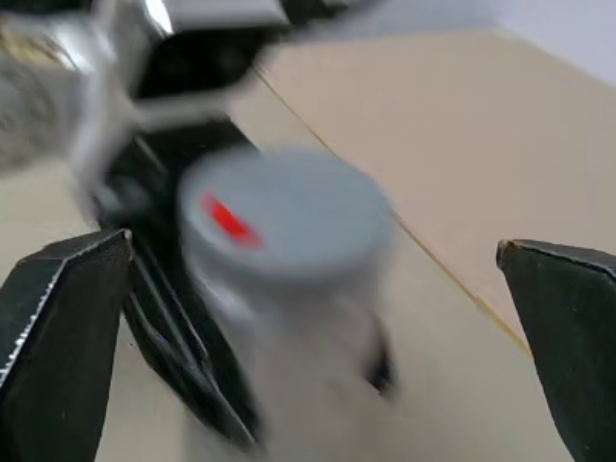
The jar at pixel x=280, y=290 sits 4.9 inches from the camera.
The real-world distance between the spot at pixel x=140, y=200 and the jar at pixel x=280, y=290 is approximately 2.7 inches.
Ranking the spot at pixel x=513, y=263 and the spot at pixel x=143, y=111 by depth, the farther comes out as the spot at pixel x=143, y=111.
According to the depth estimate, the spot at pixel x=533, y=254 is 3.8 inches from the camera.
